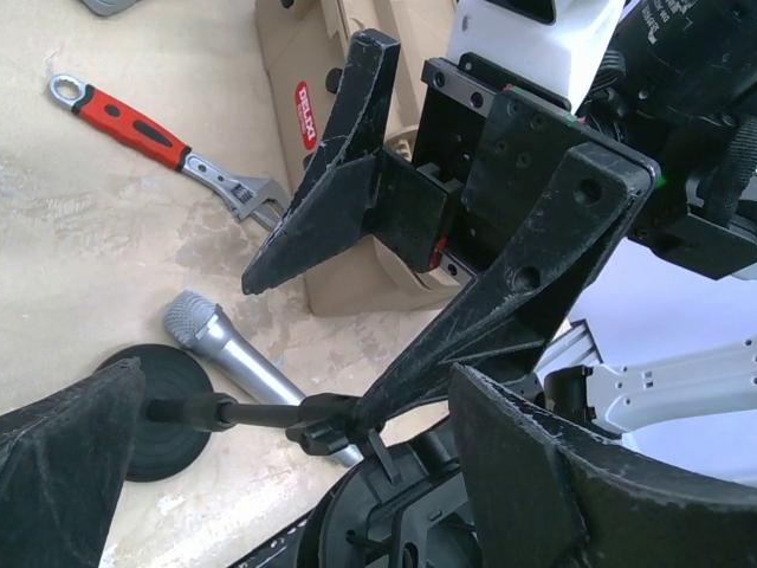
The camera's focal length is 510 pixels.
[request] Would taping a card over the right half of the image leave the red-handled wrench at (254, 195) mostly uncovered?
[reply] yes
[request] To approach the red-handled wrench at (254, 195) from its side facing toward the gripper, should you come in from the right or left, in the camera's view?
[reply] right
